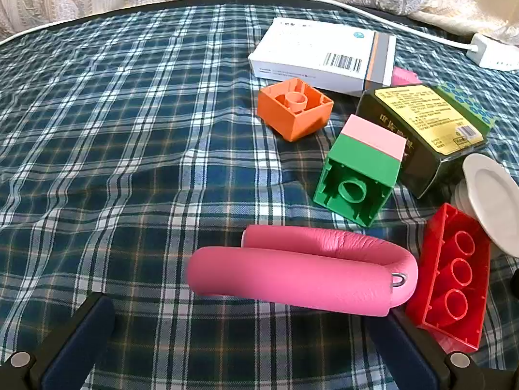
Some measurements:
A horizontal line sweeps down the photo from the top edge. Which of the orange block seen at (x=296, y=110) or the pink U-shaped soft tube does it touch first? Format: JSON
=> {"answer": "the orange block"}
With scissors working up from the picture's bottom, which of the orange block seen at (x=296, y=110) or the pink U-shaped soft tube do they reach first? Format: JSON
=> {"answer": "the pink U-shaped soft tube"}
